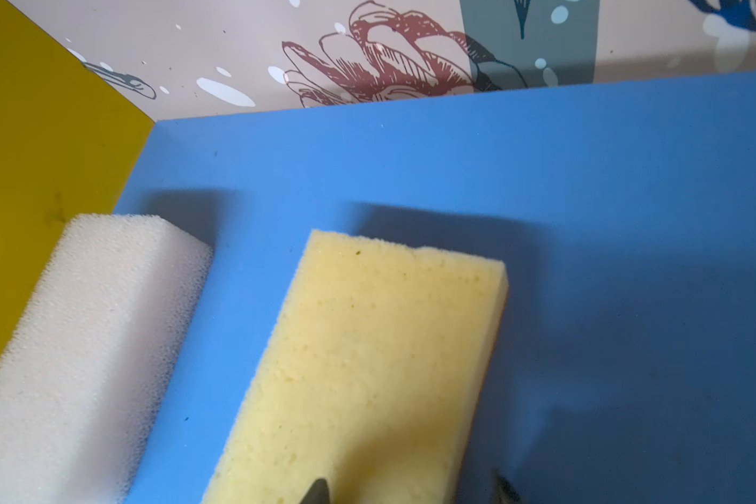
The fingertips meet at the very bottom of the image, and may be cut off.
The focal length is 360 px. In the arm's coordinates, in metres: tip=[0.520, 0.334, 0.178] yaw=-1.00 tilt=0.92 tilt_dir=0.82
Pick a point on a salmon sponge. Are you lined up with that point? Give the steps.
Salmon sponge: at (51, 444)
Where the gripper would land if lowered straight down: (405, 494)
Gap right in the image ≈ -0.134 m
Gap up in the image ≈ 0.013 m
Image right, in the arm's axes = (cos(yaw), sin(yaw)) = (cos(-1.00), sin(-1.00)) = (0.540, -0.841)
Image up, in the arm's axes = (-sin(yaw), cos(yaw)) = (0.841, 0.540)
Move = gap right × image right + gap up × image up = -0.134 × (0.540, -0.841) + 0.013 × (0.841, 0.540) = (-0.061, 0.120) m
Target = tip + move = (0.520, 0.334) + (-0.061, 0.120) = (0.459, 0.454) m
Length of the move = √((-0.061)² + 0.120²) = 0.135 m
Lined up (within 0.02 m)? 0.135 ≥ 0.02, so no
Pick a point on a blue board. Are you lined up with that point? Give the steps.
Blue board: at (702, 216)
Where the gripper would land if lowered straight down: (405, 494)
Gap right in the image ≈ 0.090 m
Gap up in the image ≈ 0.070 m
Image right, in the arm's axes = (cos(yaw), sin(yaw)) = (cos(-1.00), sin(-1.00)) = (0.540, -0.841)
Image up, in the arm's axes = (-sin(yaw), cos(yaw)) = (0.841, 0.540)
Move = gap right × image right + gap up × image up = 0.090 × (0.540, -0.841) + 0.070 × (0.841, 0.540) = (0.107, -0.038) m
Target = tip + move = (0.520, 0.334) + (0.107, -0.038) = (0.627, 0.296) m
Length of the move = √(0.107² + (-0.038)²) = 0.114 m
Lined up (within 0.02 m)? 0.114 ≥ 0.02, so no
